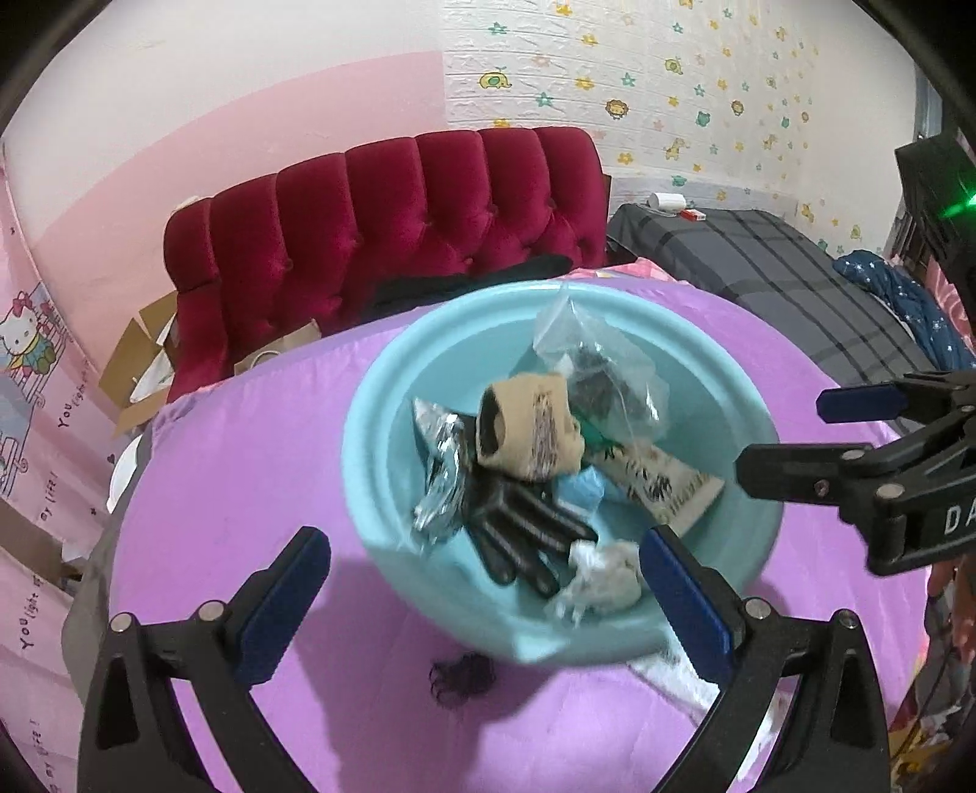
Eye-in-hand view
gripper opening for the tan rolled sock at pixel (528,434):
2.6 in
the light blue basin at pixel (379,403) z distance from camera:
8.9 in
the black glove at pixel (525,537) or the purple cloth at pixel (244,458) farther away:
The purple cloth
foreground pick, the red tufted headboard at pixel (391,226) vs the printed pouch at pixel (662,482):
The printed pouch
